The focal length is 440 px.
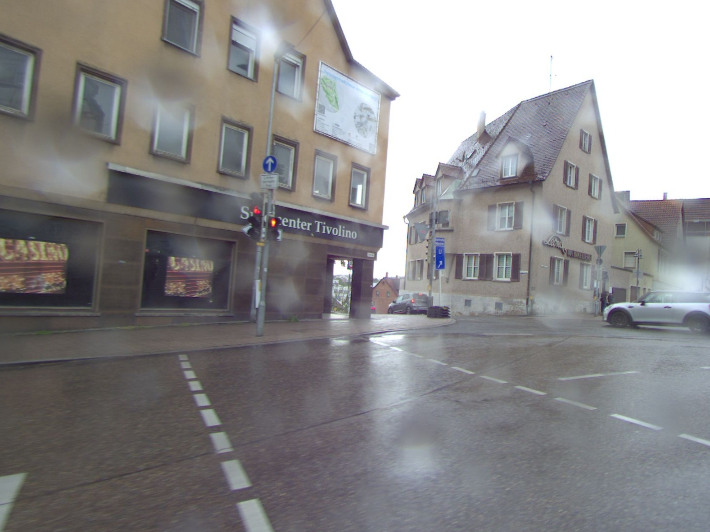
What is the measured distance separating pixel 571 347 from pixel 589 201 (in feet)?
84.4

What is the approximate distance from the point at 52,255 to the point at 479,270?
79.2 feet

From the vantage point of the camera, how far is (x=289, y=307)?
15.2 m

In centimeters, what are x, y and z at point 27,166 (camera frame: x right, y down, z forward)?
(-714, -209, 1022)

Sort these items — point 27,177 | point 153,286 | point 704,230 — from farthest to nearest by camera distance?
1. point 704,230
2. point 153,286
3. point 27,177

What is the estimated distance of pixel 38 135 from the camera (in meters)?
10.3

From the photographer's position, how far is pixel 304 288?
618 inches

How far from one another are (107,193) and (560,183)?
2584cm

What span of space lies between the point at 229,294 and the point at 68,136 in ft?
17.9

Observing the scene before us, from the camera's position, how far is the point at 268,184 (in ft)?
34.3

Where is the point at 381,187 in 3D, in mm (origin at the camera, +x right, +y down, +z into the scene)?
(1114, -3092, 18151)

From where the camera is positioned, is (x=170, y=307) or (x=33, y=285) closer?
(x=33, y=285)

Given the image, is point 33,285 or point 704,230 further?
point 704,230

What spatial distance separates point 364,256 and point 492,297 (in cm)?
1385

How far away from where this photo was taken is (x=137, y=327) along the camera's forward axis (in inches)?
461

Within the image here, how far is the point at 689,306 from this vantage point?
14.5 meters

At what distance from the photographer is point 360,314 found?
58.2 ft

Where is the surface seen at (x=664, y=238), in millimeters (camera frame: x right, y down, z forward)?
(32554, -2788, 44458)

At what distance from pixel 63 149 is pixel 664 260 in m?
50.0

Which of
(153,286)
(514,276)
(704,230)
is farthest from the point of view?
(704,230)

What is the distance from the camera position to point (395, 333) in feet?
35.7

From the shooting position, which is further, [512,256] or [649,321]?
[512,256]

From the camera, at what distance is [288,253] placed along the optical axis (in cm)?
1457
